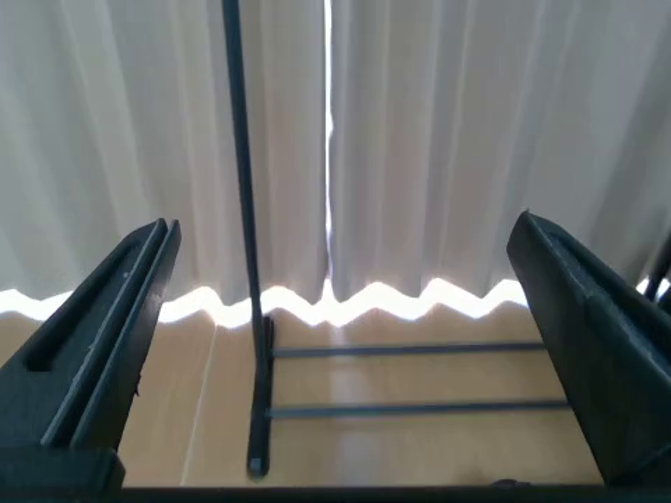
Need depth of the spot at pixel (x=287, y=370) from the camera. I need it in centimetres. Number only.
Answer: 103.1
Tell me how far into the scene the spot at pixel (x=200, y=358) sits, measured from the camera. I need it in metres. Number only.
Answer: 1.085
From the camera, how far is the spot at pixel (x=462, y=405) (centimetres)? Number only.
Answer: 95.8
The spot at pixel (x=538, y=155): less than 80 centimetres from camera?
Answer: no
